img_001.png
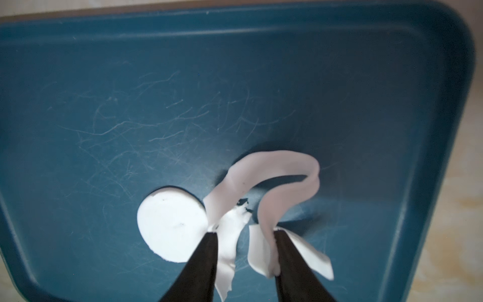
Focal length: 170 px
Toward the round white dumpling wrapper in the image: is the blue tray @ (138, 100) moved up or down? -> down
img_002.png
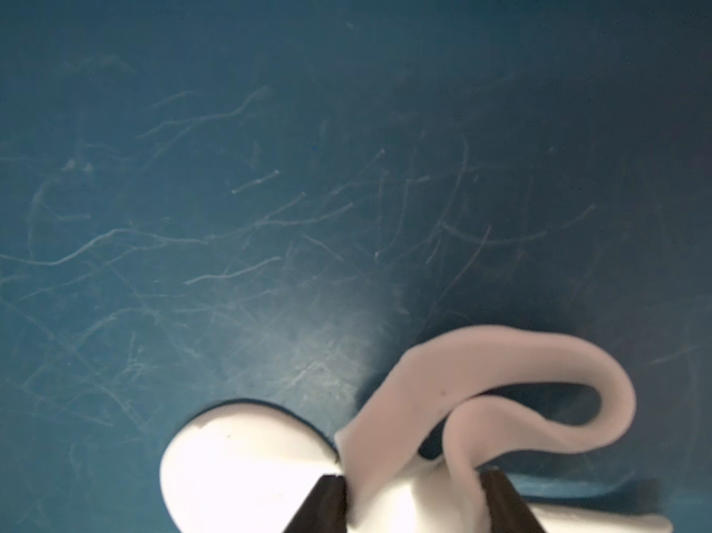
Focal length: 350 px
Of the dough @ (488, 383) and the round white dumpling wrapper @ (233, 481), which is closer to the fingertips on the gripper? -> the dough
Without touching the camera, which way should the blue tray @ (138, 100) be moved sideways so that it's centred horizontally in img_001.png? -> right
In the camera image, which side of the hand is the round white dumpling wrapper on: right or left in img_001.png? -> left
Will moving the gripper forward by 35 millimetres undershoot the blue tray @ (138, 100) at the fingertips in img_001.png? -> yes
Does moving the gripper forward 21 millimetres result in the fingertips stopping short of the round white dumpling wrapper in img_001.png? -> yes
